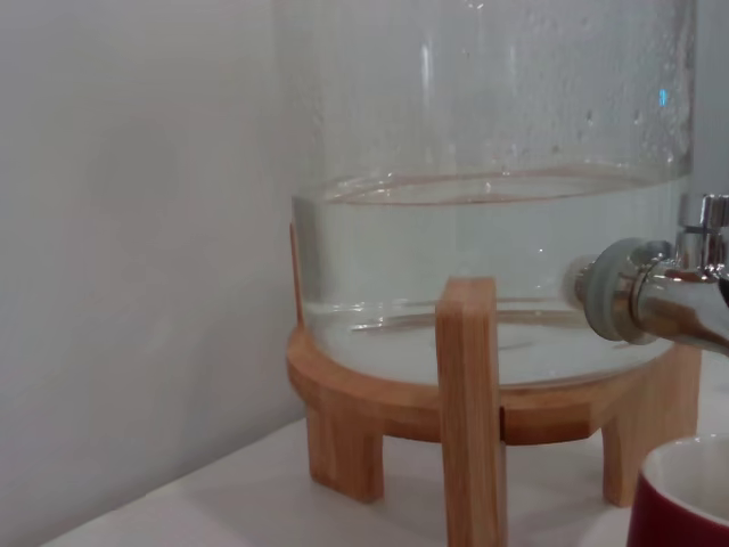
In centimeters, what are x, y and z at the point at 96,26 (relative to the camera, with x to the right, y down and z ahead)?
(-12.1, -11.6, 32.6)

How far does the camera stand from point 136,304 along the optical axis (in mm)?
366

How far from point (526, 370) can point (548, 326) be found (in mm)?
17

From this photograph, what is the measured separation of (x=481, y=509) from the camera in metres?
0.204

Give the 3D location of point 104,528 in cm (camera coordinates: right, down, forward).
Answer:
(-12.7, 12.6, 35.1)

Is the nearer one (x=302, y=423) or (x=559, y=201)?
(x=559, y=201)

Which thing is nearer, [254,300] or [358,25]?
[358,25]

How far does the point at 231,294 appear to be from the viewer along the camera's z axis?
0.406m

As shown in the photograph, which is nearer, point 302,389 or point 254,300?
point 302,389

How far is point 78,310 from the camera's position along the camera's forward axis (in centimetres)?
34.5

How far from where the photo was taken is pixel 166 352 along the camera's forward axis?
1.259 ft

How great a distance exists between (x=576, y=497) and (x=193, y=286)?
9.02 inches

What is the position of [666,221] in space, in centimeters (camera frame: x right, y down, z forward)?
(9.9, -1.8, 22.3)

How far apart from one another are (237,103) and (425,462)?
225mm

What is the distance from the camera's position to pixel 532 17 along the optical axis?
0.214m

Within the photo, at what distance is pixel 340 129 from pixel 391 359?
88mm

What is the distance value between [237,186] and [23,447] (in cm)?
17.3

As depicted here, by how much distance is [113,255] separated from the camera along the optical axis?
1.157 feet

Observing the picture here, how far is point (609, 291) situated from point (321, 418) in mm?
185

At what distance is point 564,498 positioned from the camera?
34.6cm

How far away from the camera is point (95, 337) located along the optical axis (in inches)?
13.95
